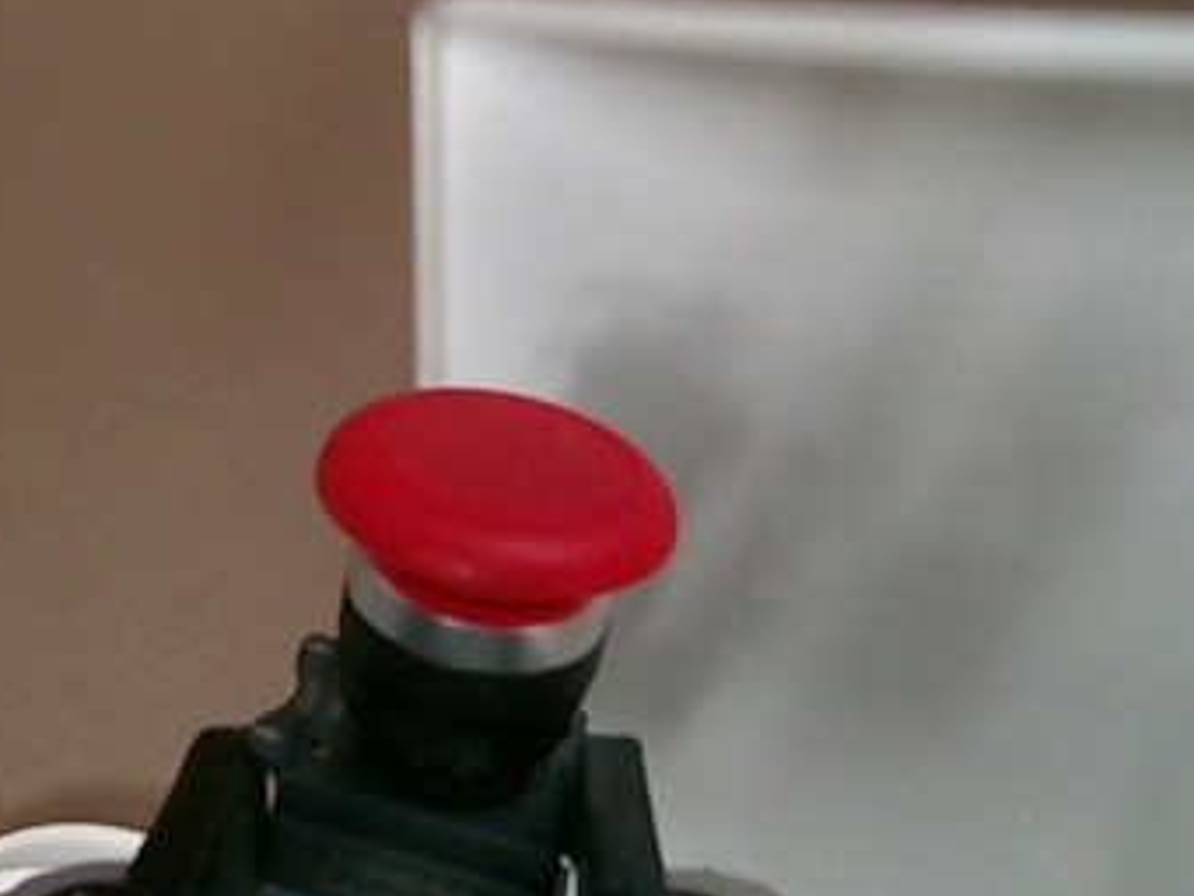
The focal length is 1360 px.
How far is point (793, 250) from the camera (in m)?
0.216
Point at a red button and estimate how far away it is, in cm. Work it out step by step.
Position in the image: (502, 509)
Edges: (327, 507), (674, 507)
Size in pixels = 674 - 327 = 347 px
True size ≈ 3.8 cm
Distance from the camera = focal length * true size / size in pixels = 1360 * 3.8 / 347 = 14.9 cm
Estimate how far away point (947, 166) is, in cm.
20.4
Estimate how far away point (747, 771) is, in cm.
25.2
